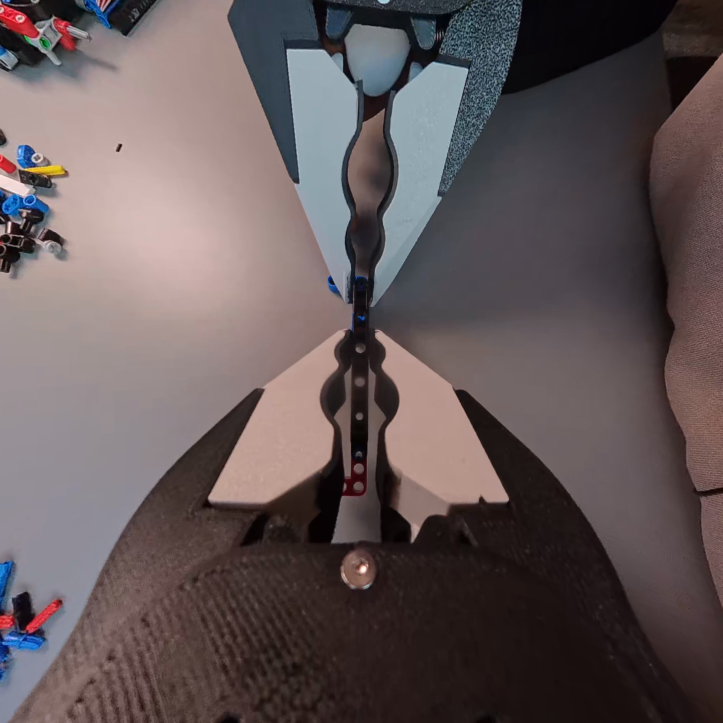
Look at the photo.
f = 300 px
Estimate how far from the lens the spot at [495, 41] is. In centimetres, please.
I'd estimate 10.3 centimetres.
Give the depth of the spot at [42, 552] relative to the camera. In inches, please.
About 6.1 inches.
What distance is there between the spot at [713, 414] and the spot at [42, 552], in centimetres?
Close to 33.1 centimetres.
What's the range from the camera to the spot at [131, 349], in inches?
Approximately 6.9 inches.
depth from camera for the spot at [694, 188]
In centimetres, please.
That's 15.0 centimetres.
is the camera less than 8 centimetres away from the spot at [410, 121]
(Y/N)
N.
